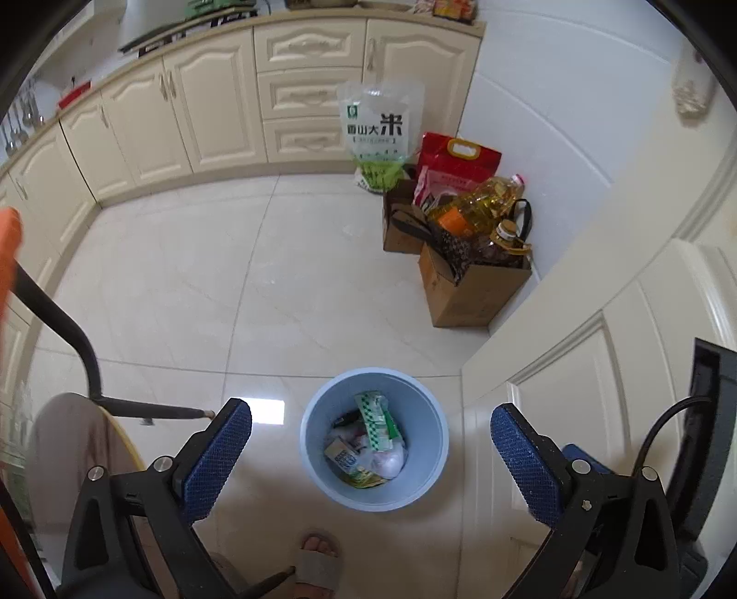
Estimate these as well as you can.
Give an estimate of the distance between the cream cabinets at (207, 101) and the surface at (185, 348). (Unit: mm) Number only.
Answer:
863
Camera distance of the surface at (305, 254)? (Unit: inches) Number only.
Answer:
35.2
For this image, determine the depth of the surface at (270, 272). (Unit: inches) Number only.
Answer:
33.7
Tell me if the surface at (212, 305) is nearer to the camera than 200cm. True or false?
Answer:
true
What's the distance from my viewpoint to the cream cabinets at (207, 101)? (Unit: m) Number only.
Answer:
0.709
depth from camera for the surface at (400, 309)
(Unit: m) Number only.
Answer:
0.820
